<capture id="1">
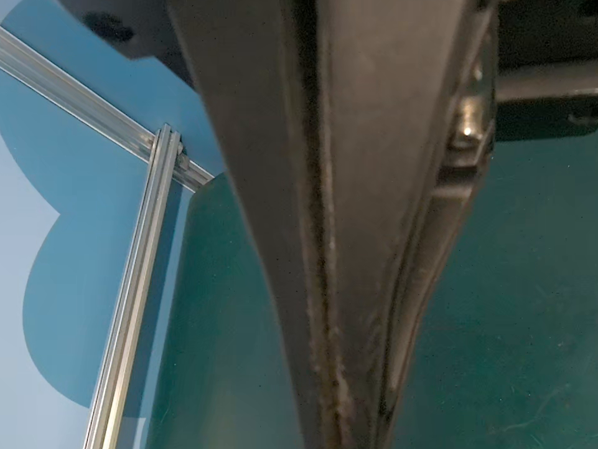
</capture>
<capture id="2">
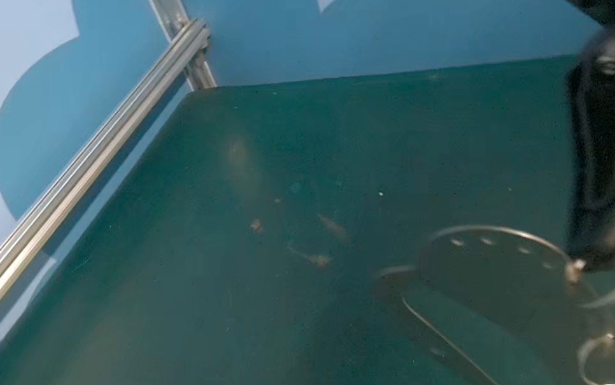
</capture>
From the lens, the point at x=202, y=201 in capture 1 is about 31.6 inches away.
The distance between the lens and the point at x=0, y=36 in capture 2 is 20.4 inches.
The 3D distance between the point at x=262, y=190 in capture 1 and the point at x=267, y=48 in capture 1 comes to 0.8 inches.
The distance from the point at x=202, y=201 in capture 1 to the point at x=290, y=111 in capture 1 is 29.7 inches.
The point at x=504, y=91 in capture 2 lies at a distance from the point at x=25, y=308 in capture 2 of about 26.2 inches.
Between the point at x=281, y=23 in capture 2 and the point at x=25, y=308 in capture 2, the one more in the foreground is the point at x=25, y=308 in capture 2.
